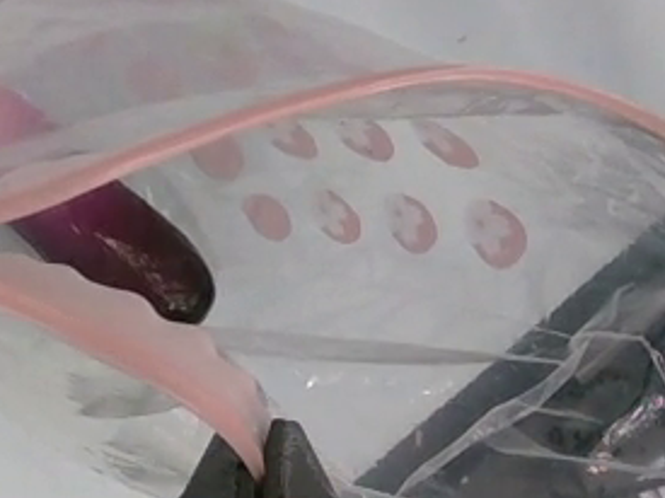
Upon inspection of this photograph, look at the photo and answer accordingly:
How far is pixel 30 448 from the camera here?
0.402 metres

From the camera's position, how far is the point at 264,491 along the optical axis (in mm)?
115

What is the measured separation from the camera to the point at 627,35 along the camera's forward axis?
0.596 meters

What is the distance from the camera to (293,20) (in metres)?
0.472

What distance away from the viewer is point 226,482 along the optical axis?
11.3 cm

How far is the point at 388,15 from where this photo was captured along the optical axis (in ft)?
1.651

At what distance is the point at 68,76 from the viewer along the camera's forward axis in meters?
0.417

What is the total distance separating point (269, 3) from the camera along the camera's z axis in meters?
0.466

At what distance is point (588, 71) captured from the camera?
1.897ft
